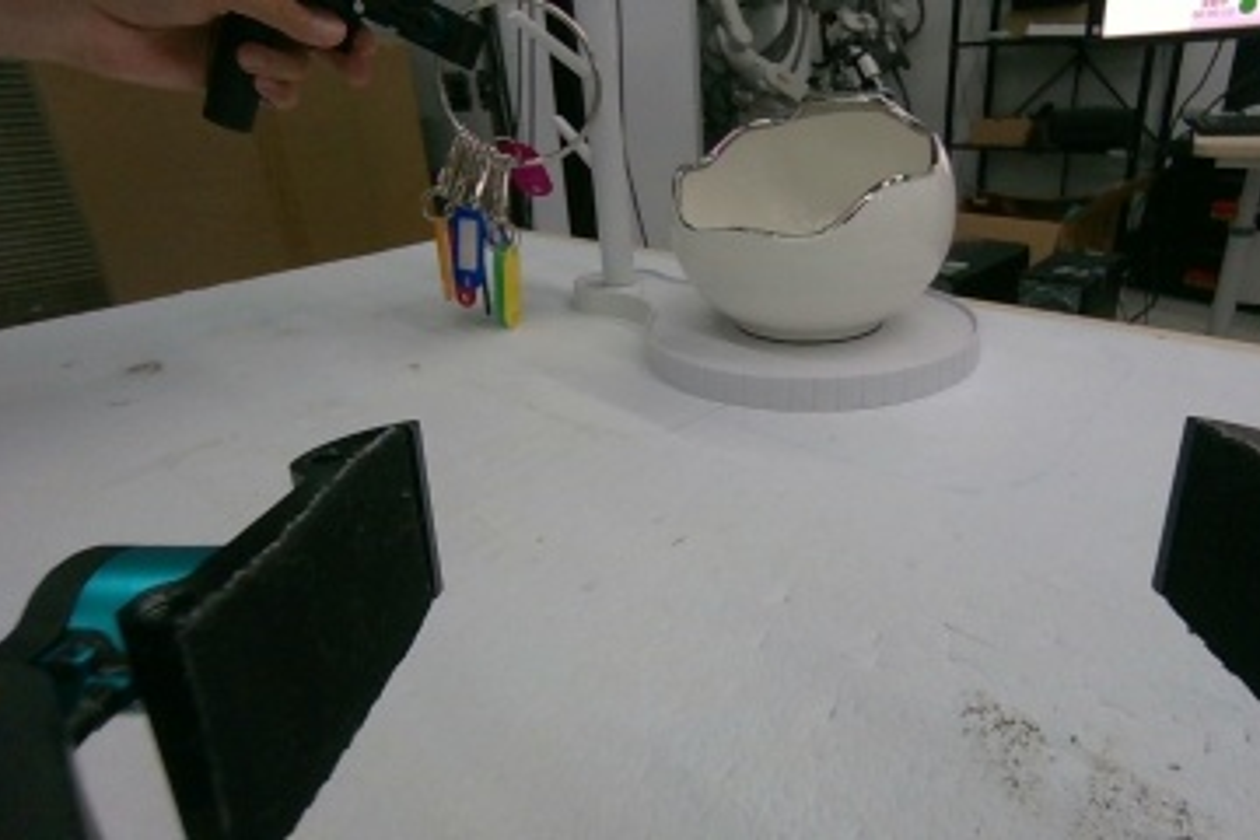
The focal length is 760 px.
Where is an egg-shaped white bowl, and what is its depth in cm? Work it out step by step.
Location: (771, 253)
Edges: (686, 274), (951, 174)
Size in the image = √((951 - 686)² + (274 - 174)²) = 283 px
True size ≈ 12.4 cm
Depth = focal length × true size / size in the image = 760 × 12.4 / 283 = 33.3 cm
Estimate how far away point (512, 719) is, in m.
0.176
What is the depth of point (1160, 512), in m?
0.236
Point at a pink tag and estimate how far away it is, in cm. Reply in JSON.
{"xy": [530, 176], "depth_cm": 43.0}
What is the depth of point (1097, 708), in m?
0.168
